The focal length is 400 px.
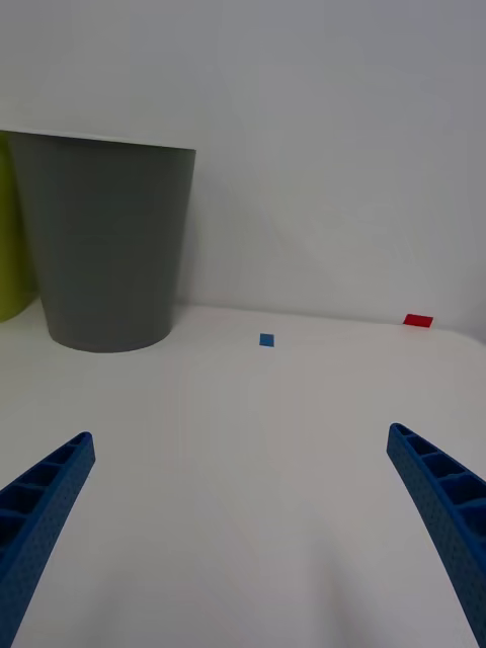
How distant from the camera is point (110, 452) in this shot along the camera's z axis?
315 mm

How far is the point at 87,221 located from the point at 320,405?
0.295m

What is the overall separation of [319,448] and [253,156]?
393 millimetres

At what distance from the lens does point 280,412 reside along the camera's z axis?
0.387 m

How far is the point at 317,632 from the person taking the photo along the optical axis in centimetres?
20.8

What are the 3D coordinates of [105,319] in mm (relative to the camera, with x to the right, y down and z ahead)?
(-148, -8, 444)

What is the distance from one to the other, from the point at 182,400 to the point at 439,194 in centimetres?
45.6

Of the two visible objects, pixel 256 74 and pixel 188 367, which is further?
pixel 256 74

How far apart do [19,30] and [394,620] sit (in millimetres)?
694

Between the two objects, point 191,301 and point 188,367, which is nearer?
point 188,367

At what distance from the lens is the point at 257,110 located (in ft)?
1.691

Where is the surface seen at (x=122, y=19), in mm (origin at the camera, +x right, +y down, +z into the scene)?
(-142, -375, 479)

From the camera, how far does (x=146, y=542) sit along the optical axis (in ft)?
0.807

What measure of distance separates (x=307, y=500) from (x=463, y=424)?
0.209 metres

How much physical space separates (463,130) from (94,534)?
2.005 feet

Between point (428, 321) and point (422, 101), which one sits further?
point (428, 321)

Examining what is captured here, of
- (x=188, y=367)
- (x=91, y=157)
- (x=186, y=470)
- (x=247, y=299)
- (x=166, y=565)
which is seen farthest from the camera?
(x=247, y=299)

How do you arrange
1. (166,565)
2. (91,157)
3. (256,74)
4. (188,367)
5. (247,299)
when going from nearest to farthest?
1. (166,565)
2. (91,157)
3. (188,367)
4. (256,74)
5. (247,299)

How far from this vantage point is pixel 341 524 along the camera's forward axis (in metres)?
0.272

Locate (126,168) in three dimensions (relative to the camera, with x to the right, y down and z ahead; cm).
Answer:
(-10.5, -14.8, 37.0)

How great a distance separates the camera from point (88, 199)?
0.377m

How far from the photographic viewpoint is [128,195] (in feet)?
1.262

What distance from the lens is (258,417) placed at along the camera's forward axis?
0.377 metres
